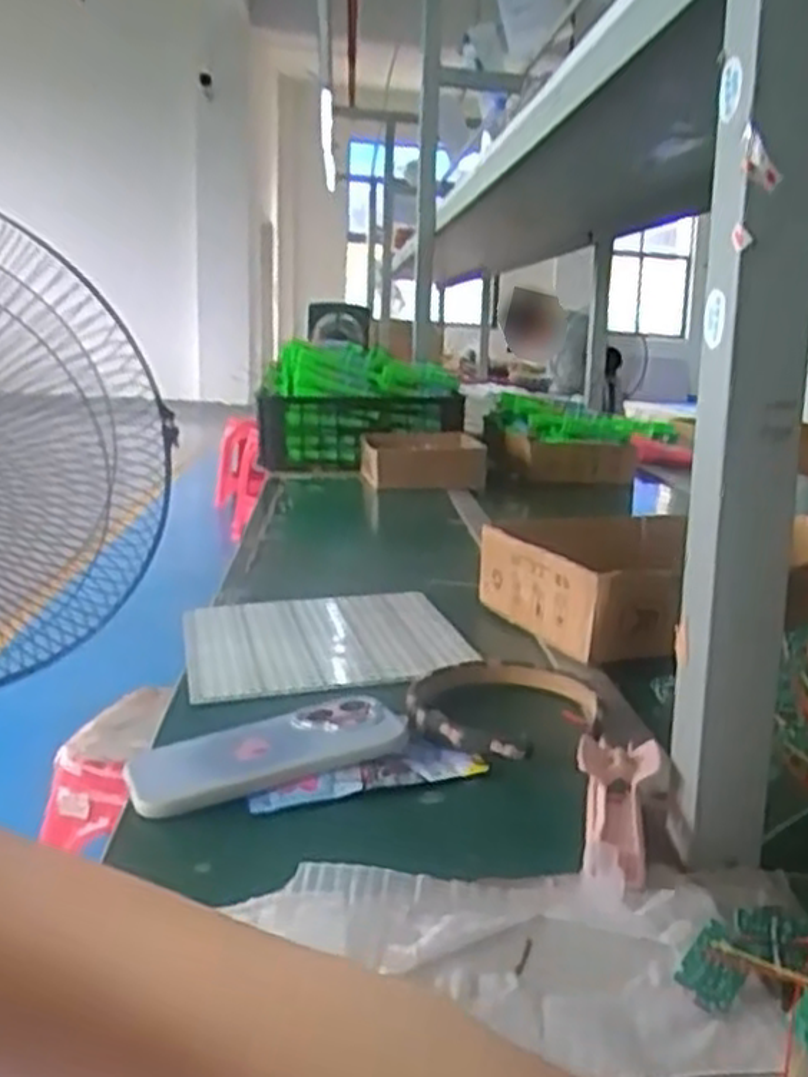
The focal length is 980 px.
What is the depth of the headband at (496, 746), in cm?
70.3
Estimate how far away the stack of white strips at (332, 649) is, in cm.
86.9
